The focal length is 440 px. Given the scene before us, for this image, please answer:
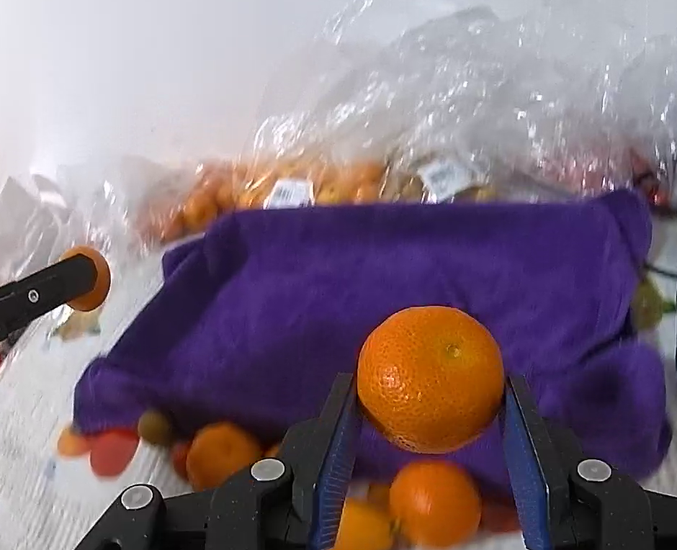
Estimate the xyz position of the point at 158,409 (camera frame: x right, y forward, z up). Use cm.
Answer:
(-11.5, 25.2, -8.1)

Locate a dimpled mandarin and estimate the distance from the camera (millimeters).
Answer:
[431,378], 103 millimeters

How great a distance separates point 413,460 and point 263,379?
127 mm

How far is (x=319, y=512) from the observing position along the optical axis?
71 mm

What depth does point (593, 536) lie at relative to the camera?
2.21 inches

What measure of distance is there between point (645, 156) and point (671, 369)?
17.5cm

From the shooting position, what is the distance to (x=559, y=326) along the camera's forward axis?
24.3 cm

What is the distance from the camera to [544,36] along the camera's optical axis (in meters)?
0.249

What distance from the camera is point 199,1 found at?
440mm

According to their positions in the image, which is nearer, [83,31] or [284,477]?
[284,477]

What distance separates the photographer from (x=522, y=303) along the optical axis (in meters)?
0.269

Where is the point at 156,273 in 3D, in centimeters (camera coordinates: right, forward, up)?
(-19.1, 43.7, 0.1)

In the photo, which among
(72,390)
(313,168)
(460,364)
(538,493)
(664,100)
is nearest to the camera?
(538,493)

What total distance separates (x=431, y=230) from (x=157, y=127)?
43.2 cm

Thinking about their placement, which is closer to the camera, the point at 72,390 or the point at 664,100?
the point at 664,100

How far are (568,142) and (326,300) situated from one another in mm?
238

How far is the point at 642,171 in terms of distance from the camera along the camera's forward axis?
0.926 feet

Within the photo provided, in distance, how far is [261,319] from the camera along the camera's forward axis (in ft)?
1.077
